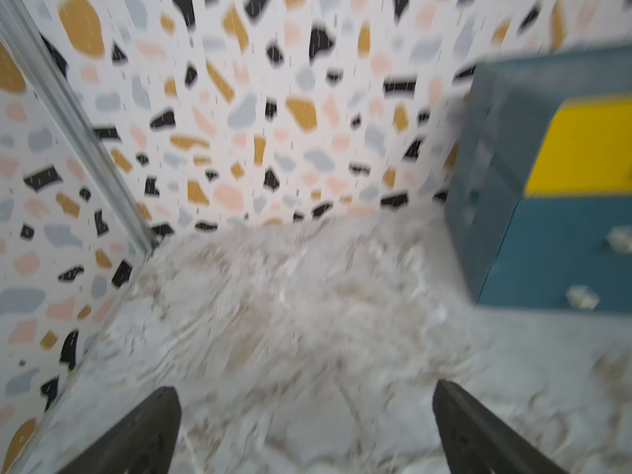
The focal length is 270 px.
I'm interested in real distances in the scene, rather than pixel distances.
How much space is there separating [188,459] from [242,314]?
152 millimetres

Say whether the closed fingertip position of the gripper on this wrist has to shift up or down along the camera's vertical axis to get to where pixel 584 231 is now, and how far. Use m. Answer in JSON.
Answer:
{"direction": "up", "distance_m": 0.059}

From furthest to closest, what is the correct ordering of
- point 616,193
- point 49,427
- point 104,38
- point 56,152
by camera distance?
point 56,152, point 104,38, point 49,427, point 616,193

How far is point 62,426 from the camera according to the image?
26.7 cm

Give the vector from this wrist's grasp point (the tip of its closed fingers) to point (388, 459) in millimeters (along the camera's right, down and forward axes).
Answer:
(66, 126, 132)

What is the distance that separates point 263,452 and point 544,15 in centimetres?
61.3

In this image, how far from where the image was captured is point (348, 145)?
0.473 m

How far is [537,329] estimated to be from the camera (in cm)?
30.2

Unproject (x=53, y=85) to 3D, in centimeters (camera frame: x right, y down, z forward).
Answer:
(-38.2, -20.7, 37.9)

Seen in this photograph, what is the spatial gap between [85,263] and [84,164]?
0.516ft

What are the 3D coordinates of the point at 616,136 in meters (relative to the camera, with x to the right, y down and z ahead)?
(0.231, -0.073, 0.217)

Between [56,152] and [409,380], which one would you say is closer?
[409,380]

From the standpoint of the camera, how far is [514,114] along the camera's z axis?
27.1 centimetres

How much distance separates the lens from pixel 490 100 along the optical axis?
0.324m

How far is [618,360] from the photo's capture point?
0.884 feet

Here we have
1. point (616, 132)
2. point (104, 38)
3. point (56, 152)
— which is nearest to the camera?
point (616, 132)

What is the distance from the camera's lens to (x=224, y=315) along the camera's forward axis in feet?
1.164

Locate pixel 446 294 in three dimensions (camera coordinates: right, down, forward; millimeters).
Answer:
(168, 70, 347)

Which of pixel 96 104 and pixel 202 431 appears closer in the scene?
pixel 202 431

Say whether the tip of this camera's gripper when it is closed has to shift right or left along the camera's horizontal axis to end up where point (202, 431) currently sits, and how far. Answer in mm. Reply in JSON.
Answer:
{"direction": "left", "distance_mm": 110}

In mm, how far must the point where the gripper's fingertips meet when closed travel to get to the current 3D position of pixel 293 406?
202

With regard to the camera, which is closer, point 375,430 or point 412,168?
point 375,430

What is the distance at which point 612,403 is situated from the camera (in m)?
0.243

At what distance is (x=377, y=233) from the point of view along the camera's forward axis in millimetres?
458

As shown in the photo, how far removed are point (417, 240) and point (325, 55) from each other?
0.971ft

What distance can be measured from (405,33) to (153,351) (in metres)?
0.528

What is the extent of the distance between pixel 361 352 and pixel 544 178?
23.3cm
